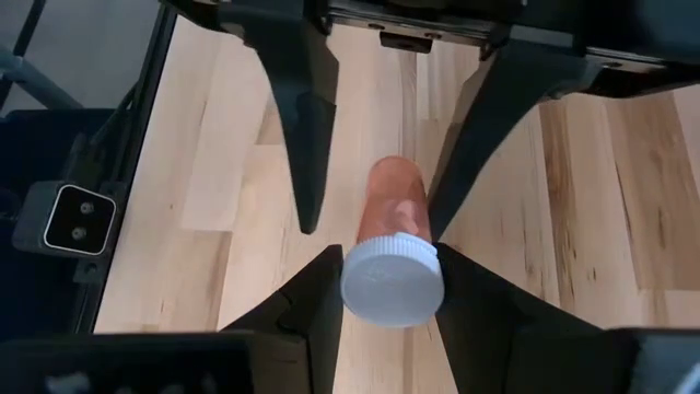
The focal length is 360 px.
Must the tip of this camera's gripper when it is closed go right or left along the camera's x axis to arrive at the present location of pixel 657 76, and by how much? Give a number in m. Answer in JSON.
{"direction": "right", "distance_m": 0.082}

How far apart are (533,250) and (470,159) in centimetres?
14.3

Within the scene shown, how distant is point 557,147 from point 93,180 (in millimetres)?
334

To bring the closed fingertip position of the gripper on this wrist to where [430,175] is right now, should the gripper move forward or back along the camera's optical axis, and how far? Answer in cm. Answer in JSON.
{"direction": "forward", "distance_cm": 14.4}

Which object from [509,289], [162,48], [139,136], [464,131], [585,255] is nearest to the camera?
[509,289]

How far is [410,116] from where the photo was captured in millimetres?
270

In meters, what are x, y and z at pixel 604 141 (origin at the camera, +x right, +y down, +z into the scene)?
(0.169, -0.038, 0.242)

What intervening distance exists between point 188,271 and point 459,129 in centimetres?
22.3

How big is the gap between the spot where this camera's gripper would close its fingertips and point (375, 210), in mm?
15

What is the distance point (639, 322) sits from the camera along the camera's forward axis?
0.21 meters

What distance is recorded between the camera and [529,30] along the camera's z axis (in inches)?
4.18

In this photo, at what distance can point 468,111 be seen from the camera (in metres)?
0.11

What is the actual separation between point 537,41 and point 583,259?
16.7 centimetres

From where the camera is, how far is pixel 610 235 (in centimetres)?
22.3

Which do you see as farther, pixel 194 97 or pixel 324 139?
pixel 194 97

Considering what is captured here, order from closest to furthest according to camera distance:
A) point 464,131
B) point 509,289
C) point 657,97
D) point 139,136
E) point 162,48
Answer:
point 509,289
point 464,131
point 657,97
point 139,136
point 162,48

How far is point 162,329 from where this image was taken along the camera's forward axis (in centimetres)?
24.5

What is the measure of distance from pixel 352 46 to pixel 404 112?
7.8 cm

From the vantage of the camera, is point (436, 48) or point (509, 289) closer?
point (509, 289)

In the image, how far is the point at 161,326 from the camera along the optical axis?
0.25 metres

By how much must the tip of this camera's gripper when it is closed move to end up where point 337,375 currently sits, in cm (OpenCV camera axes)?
(-2.3, 9.2, 11.2)

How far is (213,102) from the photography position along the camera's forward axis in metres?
0.30

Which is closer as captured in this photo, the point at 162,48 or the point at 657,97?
the point at 657,97

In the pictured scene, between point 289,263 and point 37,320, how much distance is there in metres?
0.19

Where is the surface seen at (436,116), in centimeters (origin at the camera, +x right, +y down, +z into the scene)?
(6.0, -6.1, 26.7)

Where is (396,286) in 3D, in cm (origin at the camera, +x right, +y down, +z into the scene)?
(1.0, 2.2, 9.0)

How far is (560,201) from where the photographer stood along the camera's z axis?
9.21 inches
